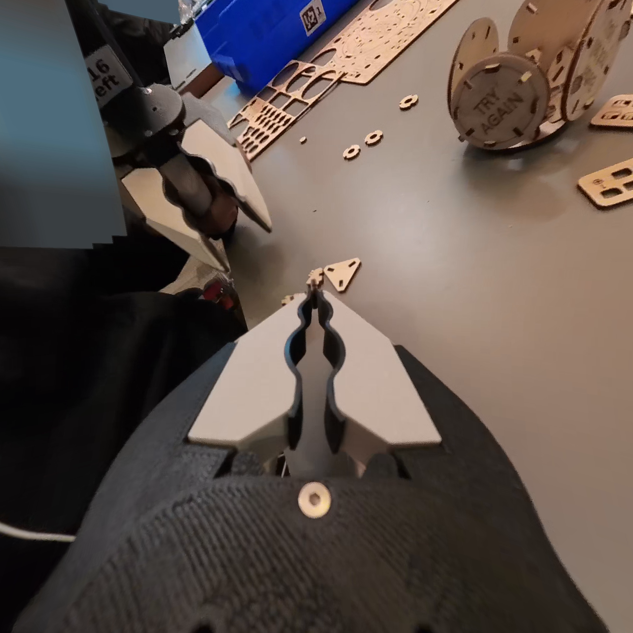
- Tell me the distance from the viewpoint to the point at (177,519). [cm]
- I'd estimate 4.7 cm.
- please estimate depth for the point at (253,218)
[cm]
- Somewhere near 17.6 cm.
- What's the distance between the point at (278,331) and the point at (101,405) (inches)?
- roughly 6.6 in
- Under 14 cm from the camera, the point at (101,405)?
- nope
